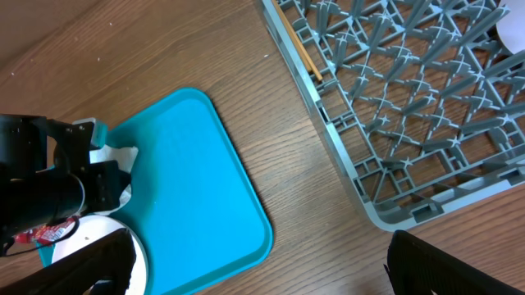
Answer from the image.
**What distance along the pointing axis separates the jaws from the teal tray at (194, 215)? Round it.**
approx. 11 inches

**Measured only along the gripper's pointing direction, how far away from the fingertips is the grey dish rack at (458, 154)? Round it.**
approx. 9 inches

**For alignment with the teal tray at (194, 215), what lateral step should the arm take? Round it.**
4 inches left

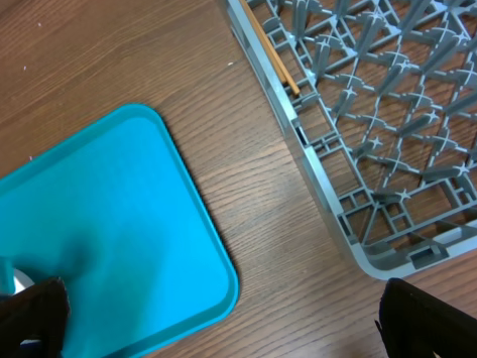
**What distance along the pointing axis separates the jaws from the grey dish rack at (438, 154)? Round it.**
approx. 10 inches

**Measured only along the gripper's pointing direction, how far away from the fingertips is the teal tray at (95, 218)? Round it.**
approx. 12 inches

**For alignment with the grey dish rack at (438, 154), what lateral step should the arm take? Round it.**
9 inches right

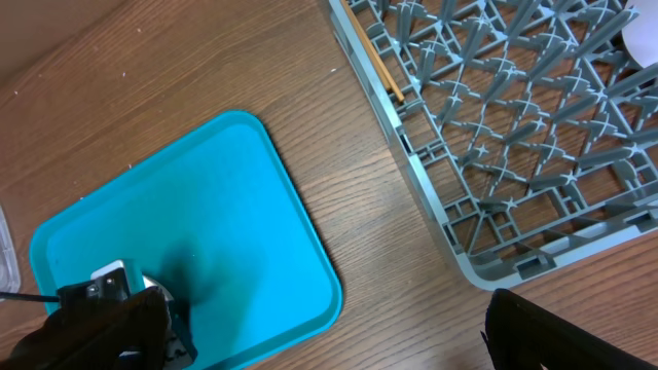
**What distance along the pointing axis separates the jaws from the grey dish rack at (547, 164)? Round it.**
approx. 10 inches

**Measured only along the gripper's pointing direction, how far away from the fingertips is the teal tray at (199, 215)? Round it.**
approx. 13 inches

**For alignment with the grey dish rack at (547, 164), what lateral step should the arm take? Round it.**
9 inches right

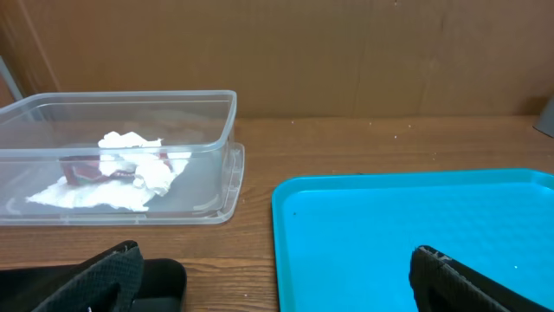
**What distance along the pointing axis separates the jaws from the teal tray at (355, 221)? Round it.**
approx. 8 inches

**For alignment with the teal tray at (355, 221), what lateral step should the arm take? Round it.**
4 inches right

